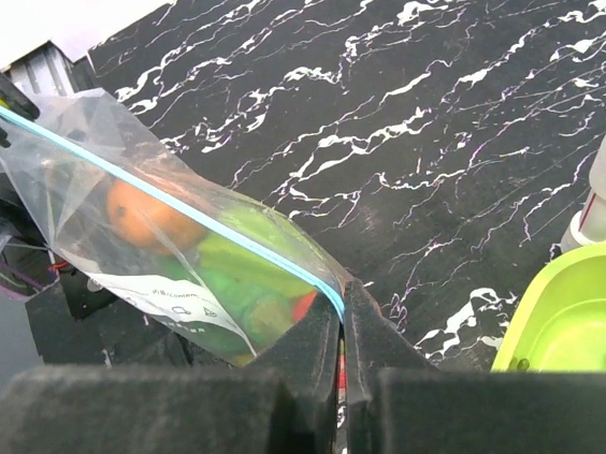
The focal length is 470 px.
Find the distance between the point at (513,213) and the camera. Reply in plain English.
The depth is 0.384 meters.
Estimate the camera's range to the point at (155,38). Reply in plain English.
0.632 meters.
Next, the distance between the point at (409,395) and the point at (107,315). Reply in plain English.
0.472 meters
Can you tell me whether the point at (255,33) or the point at (106,332) is closer to the camera? Reply in plain English.
Pretty sure it's the point at (106,332).
Any idea how far the point at (155,38) is from the point at (255,33)? Reply in plain English.
The distance is about 0.145 meters.
Does the point at (312,4) lie farther from the camera than the point at (409,395)? (Y/N)
Y
Estimate the distance between the camera and the point at (107,315). Reply in plain English.
I'd estimate 0.459 meters.
